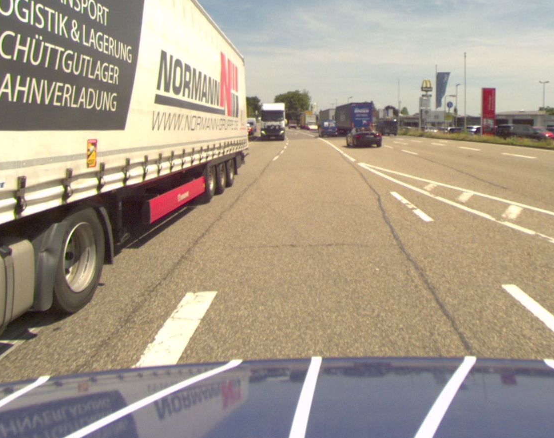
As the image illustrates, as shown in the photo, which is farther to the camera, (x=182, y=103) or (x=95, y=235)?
(x=182, y=103)

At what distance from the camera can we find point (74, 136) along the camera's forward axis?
3811mm

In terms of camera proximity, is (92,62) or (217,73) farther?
(217,73)

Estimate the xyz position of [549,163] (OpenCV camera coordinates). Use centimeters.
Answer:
(941, -186, 1487)

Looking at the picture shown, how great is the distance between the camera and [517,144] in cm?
2508

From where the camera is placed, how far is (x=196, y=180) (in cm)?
919

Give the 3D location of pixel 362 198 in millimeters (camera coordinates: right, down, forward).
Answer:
(1892, -474, 9971)

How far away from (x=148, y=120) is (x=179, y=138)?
142cm

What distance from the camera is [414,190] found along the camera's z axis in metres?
10.7

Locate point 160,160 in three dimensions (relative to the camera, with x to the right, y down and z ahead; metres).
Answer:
(-1.52, -0.80, 6.11)

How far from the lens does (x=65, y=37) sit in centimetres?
352

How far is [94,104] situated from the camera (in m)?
4.15

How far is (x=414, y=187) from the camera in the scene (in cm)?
1103

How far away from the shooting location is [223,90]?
1049cm

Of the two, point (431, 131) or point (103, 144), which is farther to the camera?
point (431, 131)

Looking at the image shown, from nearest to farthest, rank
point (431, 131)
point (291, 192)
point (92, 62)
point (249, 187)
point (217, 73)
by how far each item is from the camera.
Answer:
point (92, 62)
point (217, 73)
point (291, 192)
point (249, 187)
point (431, 131)

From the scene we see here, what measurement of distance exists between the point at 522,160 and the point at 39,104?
17.0 m

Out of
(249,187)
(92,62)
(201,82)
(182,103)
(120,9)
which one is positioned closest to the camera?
(92,62)

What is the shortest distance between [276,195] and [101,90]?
7.15 m

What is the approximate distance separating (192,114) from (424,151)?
17888 mm

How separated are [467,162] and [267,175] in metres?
7.40

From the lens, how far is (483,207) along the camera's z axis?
8331mm

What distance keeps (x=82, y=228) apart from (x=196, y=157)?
3.77 metres
